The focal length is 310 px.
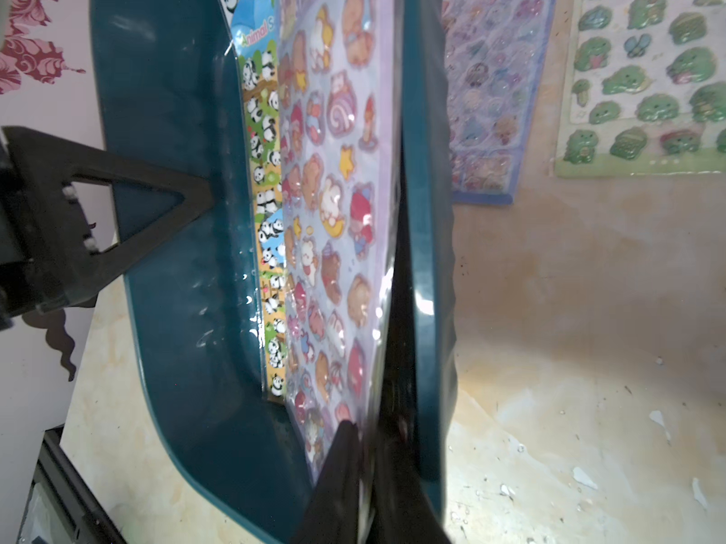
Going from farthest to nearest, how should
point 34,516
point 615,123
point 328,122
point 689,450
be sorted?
point 34,516 > point 615,123 > point 689,450 > point 328,122

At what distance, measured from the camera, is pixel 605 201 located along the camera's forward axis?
163 mm

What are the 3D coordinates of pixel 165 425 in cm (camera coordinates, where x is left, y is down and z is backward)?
(10.4, 7.6, -16.4)

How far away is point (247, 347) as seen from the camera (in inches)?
7.76

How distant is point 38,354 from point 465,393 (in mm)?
688

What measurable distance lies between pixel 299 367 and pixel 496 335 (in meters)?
0.116

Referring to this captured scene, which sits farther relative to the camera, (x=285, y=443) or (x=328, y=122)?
(x=285, y=443)

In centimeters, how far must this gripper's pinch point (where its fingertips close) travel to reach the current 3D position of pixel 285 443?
9.2

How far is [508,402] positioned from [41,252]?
0.227m

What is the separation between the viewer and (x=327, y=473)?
0.073m

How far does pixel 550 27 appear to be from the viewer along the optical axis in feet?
0.631

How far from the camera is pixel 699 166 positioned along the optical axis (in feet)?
0.475

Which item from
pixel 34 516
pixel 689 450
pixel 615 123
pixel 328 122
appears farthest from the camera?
pixel 34 516

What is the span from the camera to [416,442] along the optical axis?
7.6 centimetres

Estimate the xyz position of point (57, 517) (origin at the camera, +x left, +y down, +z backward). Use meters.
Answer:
(0.430, 0.323, -0.443)

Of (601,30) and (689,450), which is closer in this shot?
(689,450)

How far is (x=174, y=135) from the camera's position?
0.567 ft

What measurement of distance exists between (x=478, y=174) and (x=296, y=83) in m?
0.131

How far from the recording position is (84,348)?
56.4 cm

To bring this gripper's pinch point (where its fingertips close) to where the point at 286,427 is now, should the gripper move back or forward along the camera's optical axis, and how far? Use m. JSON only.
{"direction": "forward", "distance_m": 0.080}

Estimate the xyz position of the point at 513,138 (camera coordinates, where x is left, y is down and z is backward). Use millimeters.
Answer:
(-97, -80, -194)

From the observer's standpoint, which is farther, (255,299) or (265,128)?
(255,299)

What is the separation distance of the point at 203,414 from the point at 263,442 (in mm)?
39

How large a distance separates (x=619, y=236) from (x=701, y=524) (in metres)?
0.120

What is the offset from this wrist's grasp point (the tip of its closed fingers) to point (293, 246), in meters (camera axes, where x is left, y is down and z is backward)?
(0.036, -0.060, -0.054)

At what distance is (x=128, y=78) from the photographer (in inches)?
6.23

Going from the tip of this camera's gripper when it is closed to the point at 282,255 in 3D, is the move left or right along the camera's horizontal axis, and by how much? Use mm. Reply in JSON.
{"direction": "left", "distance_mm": 48}
